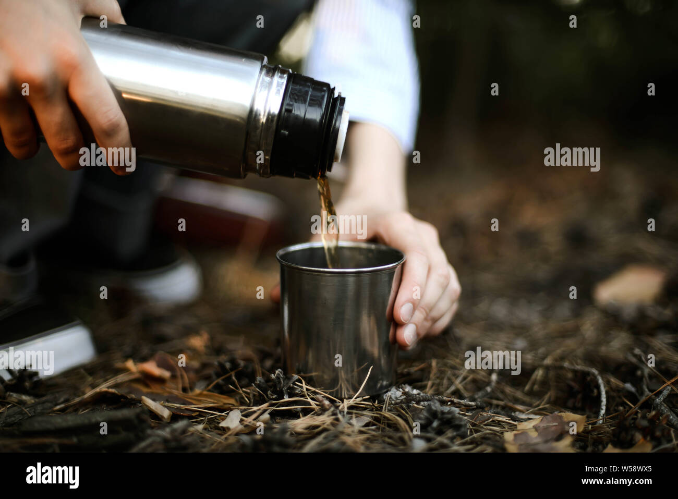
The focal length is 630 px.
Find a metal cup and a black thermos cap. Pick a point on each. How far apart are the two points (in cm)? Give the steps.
Metal cup: at (339, 316), depth ≈ 33.5 cm
Black thermos cap: at (305, 129), depth ≈ 33.4 cm
Offset in the image plane ≈ 10.1 cm
Depth offset = 33.5 − 33.4 = 0.1 cm
Total distance = √(offset in the image plane² + depth offset²) = √(10.1² + 0.1²) = 10.1 cm
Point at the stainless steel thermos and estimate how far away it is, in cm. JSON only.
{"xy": [217, 105], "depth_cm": 33.8}
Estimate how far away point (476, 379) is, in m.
0.395
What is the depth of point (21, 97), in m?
0.317
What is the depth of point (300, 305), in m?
0.342
